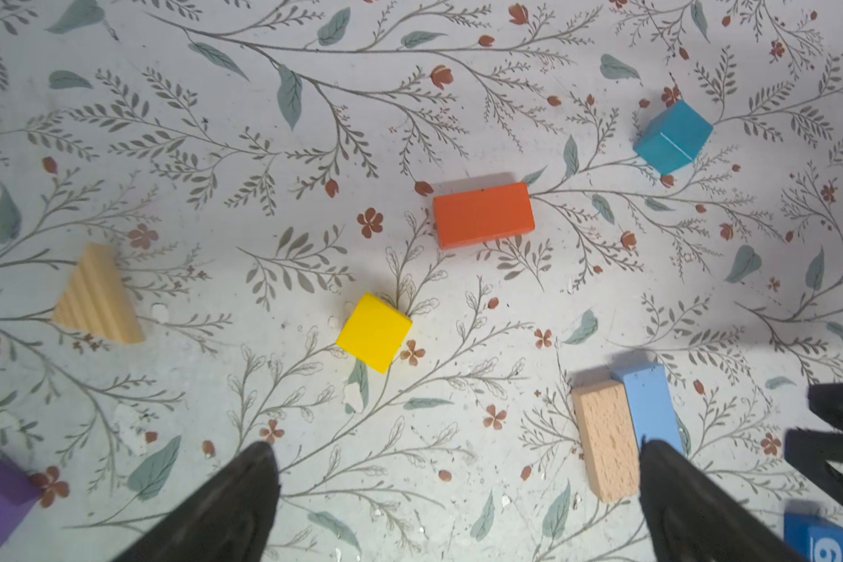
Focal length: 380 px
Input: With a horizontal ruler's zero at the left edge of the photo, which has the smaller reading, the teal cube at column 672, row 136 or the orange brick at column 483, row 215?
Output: The orange brick
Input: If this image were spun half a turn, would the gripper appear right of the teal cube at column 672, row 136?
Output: Yes
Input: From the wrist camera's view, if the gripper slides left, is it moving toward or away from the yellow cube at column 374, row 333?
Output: Toward
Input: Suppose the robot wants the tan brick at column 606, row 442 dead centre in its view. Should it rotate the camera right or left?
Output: Right
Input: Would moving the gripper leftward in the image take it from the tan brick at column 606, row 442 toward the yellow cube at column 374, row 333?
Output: Yes
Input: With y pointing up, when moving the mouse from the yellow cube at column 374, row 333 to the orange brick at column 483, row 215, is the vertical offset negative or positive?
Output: Positive
